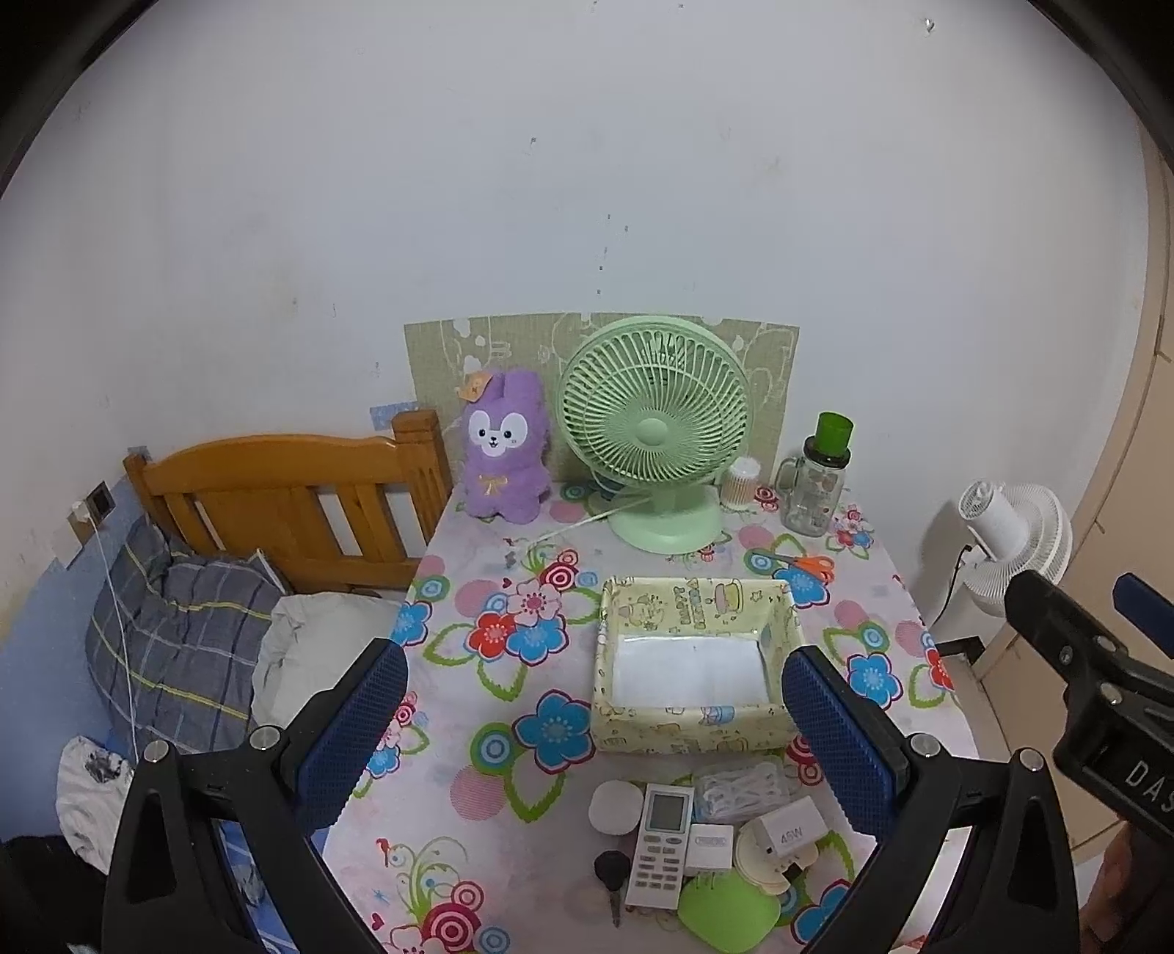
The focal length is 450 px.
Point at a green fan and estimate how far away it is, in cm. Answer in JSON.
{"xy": [654, 409], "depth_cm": 44.3}
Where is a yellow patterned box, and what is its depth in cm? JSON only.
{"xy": [690, 657], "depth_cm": 47.2}
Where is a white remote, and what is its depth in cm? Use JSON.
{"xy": [662, 839], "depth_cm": 30.9}
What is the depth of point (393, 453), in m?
0.689
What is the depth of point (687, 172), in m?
0.457
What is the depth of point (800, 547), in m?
0.620
